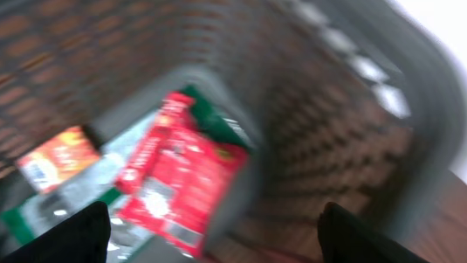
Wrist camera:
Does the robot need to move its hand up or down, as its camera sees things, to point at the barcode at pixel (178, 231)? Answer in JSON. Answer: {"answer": "down"}
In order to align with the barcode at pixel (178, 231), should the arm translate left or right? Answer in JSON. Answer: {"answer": "left"}
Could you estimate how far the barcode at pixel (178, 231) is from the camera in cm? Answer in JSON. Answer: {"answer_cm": 34.4}
